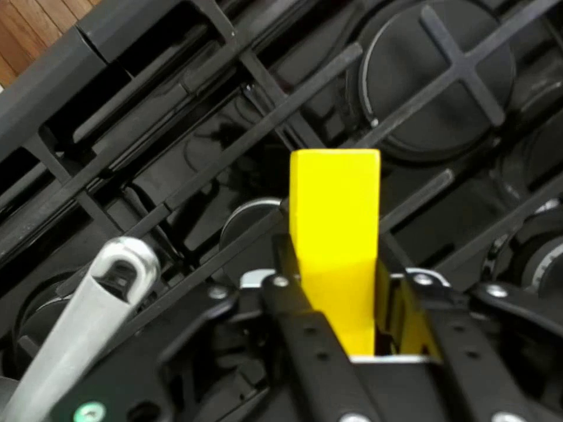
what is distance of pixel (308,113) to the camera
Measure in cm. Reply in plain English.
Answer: It's 33.3 cm away.
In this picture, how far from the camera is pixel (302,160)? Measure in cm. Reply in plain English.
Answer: It's 15.8 cm away.
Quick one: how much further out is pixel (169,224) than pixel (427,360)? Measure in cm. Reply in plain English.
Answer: 24.6 cm farther.
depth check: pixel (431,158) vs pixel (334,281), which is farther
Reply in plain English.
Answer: Pixel (431,158) is the farther one.
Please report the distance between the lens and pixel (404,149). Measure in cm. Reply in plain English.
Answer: The depth is 33.5 cm.
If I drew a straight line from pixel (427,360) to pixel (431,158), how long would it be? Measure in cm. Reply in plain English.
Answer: Best guess: 26.7 cm.
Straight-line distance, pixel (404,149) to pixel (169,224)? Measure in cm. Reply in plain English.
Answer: Just about 19.4 cm.
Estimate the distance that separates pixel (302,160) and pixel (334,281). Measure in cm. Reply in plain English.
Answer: They're about 4.6 cm apart.
